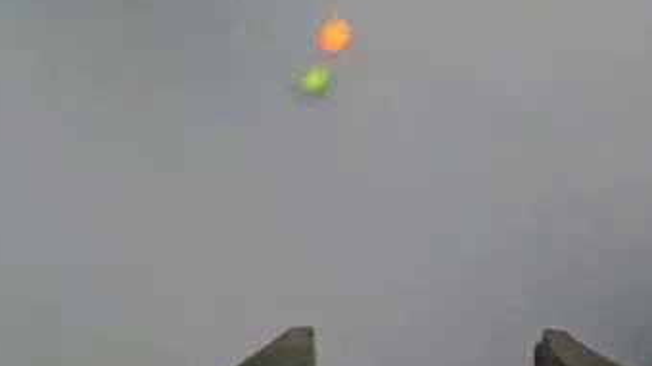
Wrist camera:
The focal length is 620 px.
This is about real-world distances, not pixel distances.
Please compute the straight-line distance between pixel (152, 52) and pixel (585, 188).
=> distance from pixel (152, 52) to pixel (585, 188) is roughly 10.1 inches
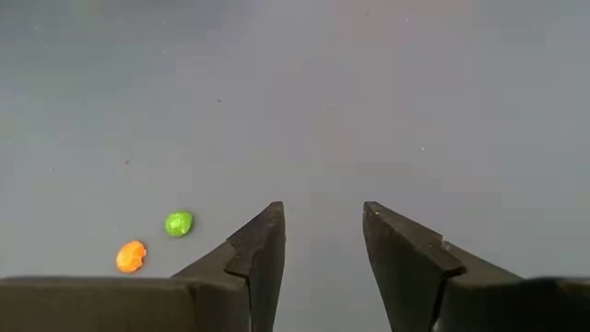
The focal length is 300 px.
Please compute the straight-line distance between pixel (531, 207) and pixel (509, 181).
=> distance from pixel (531, 207) to pixel (509, 181) is roughly 0.6 inches
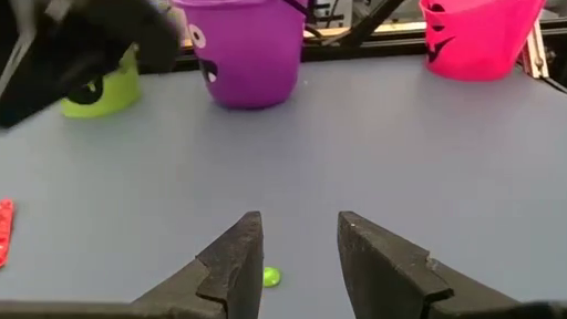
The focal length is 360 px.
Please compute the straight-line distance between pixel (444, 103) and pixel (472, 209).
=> distance from pixel (444, 103) to pixel (472, 209) is roughly 7.4 inches
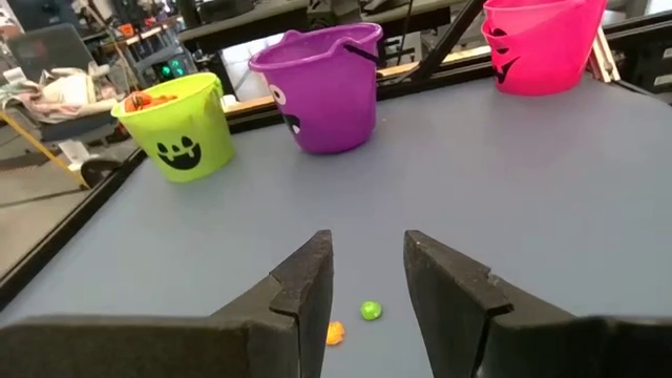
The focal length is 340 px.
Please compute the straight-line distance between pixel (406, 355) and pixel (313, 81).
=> distance from pixel (406, 355) to pixel (313, 81) is roughly 11.1 inches
